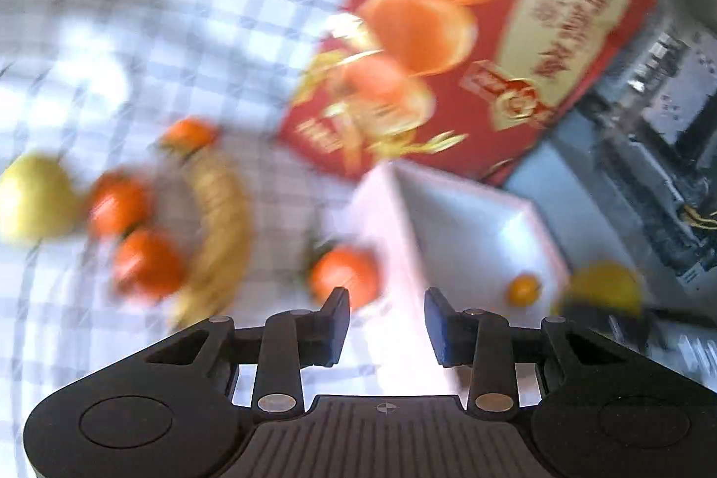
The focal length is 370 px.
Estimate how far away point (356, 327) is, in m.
0.262
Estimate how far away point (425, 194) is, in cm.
34.0
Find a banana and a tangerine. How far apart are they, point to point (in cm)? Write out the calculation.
Banana: pixel (221, 226), depth: about 22.2 cm
Tangerine: pixel (345, 276), depth: about 24.3 cm
Difference in the image plane: about 8.5 cm
Depth difference = 24.3 - 22.2 = 2.1 cm
Total distance = sqrt(difference in the image plane^2 + depth difference^2) = sqrt(8.5^2 + 2.1^2) = 8.8 cm
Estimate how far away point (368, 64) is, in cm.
28.8
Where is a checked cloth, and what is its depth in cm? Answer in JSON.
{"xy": [137, 28], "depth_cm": 23.1}
